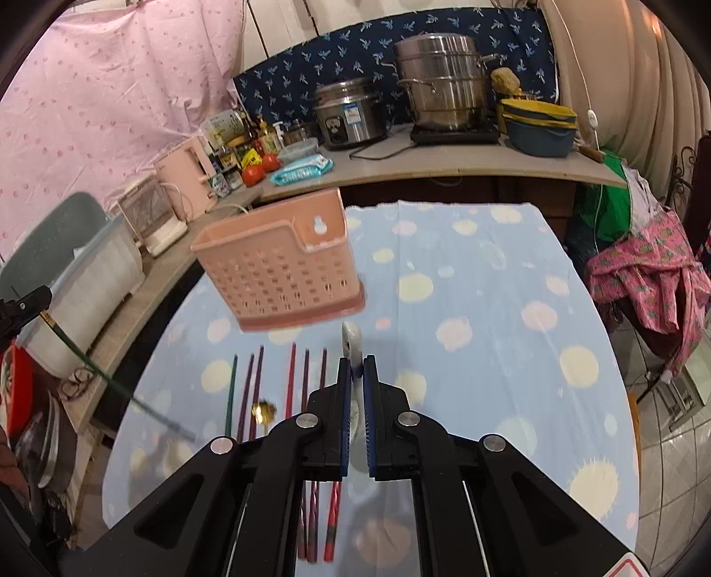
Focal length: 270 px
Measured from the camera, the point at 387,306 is 35 centimeters away.
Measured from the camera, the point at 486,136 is 66 centimeters away.
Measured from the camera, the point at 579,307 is 27 centimeters away.
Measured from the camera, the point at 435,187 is 72 centimeters away.
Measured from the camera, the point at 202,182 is 71 centimeters away.
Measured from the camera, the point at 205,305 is 45 centimeters away.
